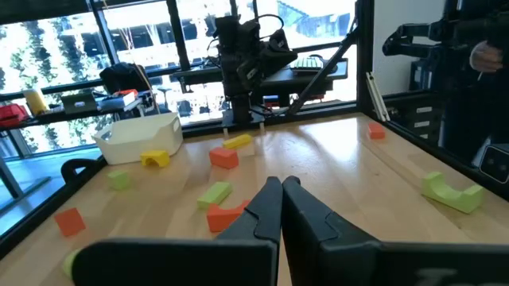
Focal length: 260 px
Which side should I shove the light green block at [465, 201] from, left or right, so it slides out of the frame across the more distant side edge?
right
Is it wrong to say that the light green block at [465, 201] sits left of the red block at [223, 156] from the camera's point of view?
yes
